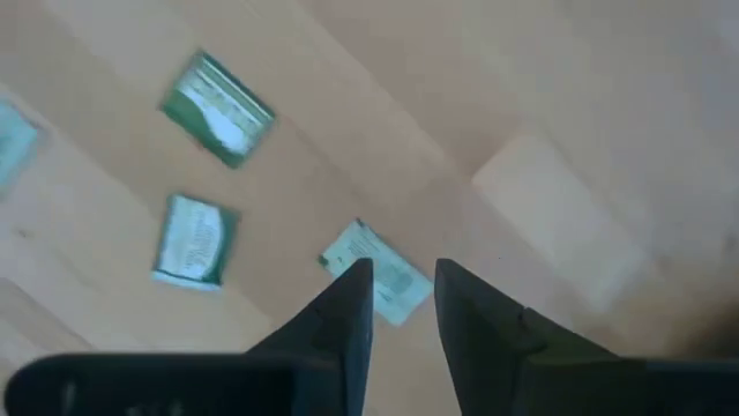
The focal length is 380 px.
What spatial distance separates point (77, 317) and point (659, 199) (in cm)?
35.3

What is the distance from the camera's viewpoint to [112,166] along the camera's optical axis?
21.5 cm

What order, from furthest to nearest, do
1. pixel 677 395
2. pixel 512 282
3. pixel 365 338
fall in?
1. pixel 512 282
2. pixel 365 338
3. pixel 677 395

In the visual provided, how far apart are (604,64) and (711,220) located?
106mm

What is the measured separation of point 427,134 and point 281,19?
3.86 inches

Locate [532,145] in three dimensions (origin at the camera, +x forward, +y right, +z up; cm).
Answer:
(20.1, 8.8, 3.4)

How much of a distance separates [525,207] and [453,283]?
13.7cm

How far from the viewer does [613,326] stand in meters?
0.22

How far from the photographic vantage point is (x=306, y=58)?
7.81 inches

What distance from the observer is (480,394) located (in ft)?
0.25

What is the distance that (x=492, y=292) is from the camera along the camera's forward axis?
0.08 meters

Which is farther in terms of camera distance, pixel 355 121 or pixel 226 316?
pixel 226 316

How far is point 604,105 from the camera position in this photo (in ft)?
0.64

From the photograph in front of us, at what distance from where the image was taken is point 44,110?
21.0cm

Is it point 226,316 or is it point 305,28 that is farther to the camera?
point 226,316

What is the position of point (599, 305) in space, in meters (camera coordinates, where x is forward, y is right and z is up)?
(0.217, 0.134, -0.057)

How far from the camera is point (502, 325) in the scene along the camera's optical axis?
2.60 inches

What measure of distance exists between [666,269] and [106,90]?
33.0cm

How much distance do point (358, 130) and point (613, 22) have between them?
14.1 cm

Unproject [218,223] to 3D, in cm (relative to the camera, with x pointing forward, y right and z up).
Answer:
(21.6, -8.7, -0.9)

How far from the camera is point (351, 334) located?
64mm

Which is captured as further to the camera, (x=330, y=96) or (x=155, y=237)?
(x=155, y=237)

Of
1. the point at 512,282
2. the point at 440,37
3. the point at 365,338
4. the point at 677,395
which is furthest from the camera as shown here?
the point at 512,282
